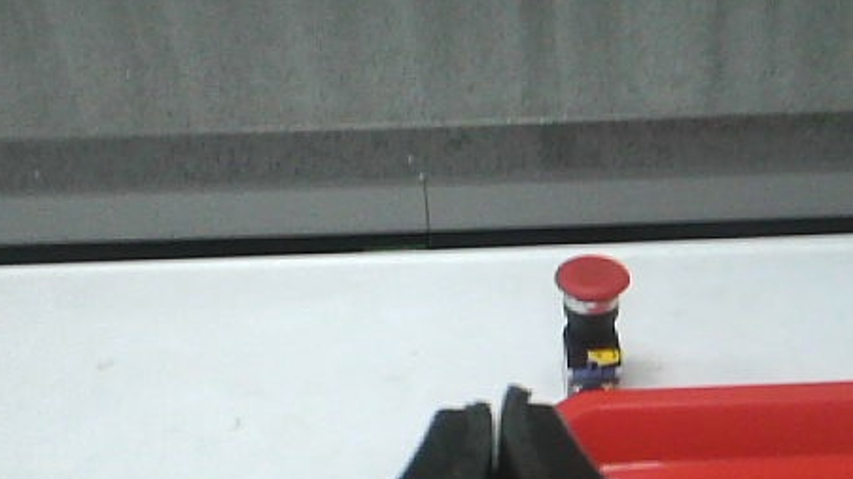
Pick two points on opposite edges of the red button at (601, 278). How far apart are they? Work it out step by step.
Real size ~ 3.7 cm
Edge pixels: (557, 278), (628, 278)
Size in the image = 628 - 557 = 71 px
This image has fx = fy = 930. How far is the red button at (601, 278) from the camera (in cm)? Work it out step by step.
Distance from the camera = focal length * real size / size in the image = 930 * 3.7 / 71 = 48.5 cm
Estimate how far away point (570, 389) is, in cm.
50.3
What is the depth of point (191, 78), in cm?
66.4
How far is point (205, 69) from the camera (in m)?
0.678
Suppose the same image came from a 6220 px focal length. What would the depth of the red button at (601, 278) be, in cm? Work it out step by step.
Distance from the camera = focal length * real size / size in the image = 6220 * 3.7 / 71 = 324.1 cm
